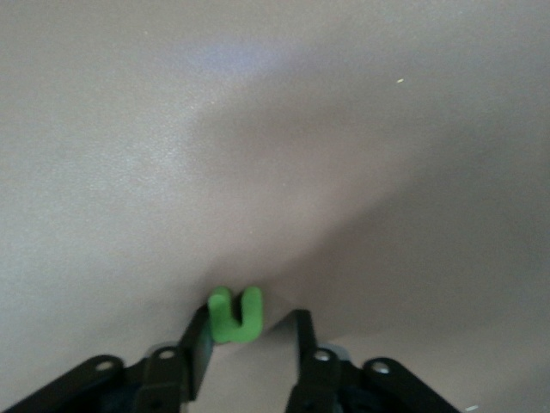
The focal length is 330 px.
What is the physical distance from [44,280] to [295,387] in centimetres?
13.1

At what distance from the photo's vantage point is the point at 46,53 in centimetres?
13.4

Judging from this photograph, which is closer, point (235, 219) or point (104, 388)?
point (104, 388)

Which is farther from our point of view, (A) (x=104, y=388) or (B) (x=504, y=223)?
(B) (x=504, y=223)

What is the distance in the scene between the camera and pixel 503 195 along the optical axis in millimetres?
144

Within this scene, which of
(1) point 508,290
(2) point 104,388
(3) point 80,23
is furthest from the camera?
(1) point 508,290

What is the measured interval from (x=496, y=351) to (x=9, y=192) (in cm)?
23.8

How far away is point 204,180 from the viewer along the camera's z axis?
0.144 metres

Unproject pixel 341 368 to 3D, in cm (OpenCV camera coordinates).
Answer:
(2.2, 5.6, 11.5)

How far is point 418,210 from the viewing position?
0.145m

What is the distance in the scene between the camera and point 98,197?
0.146 meters

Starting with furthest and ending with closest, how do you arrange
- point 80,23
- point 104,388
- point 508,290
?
point 508,290 > point 80,23 > point 104,388

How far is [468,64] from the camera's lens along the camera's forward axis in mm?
132

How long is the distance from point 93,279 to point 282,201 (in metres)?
0.095

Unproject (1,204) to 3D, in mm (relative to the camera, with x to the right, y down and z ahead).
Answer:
(-123, -2, 147)

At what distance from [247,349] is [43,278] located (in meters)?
0.102

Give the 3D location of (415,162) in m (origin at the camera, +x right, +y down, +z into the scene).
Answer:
(0.059, -0.019, 0.141)

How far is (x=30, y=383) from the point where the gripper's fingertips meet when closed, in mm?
117

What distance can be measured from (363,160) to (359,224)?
0.092 ft

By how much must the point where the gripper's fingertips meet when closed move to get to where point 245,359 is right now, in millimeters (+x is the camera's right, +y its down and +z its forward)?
(-5, 14, -2)

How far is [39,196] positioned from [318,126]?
126mm

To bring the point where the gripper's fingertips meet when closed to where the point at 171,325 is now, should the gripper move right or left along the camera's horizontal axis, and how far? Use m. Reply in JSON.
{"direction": "left", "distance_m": 0.040}

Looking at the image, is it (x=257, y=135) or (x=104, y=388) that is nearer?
(x=104, y=388)

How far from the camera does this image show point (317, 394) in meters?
0.090

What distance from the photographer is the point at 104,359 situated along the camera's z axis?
111 millimetres

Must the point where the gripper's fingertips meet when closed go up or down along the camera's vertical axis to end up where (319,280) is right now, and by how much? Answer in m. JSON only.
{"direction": "up", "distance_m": 0.026}

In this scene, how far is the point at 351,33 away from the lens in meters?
0.130
